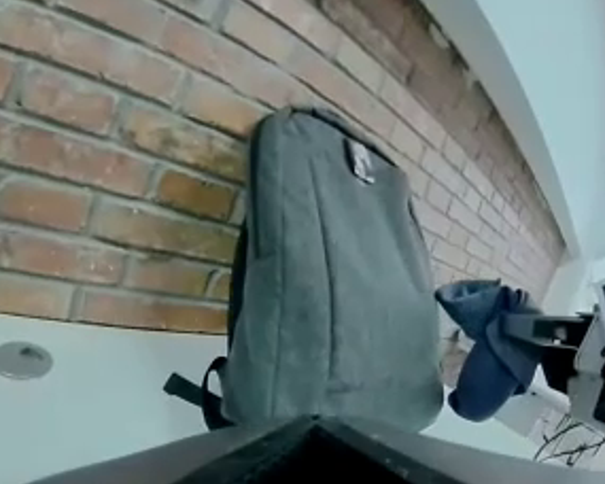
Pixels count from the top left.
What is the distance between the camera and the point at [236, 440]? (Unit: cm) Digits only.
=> 8.3
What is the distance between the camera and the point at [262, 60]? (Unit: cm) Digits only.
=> 41.0
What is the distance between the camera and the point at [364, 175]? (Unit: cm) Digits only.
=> 43.2
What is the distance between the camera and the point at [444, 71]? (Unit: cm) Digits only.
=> 62.6
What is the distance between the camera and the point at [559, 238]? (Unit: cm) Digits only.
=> 164.3
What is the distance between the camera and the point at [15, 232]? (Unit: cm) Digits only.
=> 29.4
